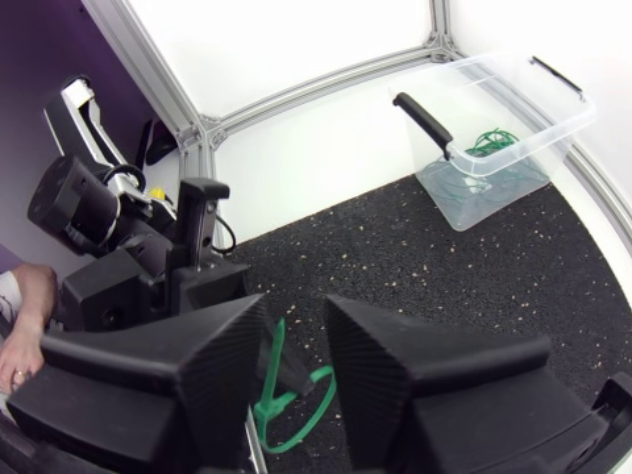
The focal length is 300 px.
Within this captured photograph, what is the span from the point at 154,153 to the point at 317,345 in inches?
27.39

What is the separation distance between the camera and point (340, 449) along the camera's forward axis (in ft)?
1.000

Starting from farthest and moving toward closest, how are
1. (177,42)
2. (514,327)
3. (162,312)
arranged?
(177,42), (514,327), (162,312)

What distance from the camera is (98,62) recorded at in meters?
1.564

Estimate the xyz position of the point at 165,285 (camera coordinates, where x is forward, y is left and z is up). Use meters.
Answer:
(0.153, 0.085, -0.028)

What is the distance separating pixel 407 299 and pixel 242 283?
0.907 feet

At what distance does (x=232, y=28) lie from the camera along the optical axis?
20.85 inches

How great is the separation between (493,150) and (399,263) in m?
0.279

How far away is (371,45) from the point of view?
65.4 cm

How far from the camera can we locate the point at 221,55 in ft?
1.888

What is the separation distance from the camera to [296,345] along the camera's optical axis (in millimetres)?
393

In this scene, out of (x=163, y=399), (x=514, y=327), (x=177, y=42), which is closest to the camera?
(x=163, y=399)

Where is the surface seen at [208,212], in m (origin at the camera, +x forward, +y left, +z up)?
(0.154, 0.058, 0.013)

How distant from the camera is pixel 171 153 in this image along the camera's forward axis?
737mm

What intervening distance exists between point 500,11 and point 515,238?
0.493 metres

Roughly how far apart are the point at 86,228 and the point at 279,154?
0.490 m

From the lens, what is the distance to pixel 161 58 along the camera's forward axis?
49.7 cm

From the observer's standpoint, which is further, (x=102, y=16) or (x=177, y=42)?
(x=177, y=42)

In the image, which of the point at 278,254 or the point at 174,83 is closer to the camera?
the point at 278,254

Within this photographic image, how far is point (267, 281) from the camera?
0.455m

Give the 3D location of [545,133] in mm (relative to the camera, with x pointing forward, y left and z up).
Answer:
(252, -265, 112)

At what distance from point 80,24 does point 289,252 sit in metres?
2.797
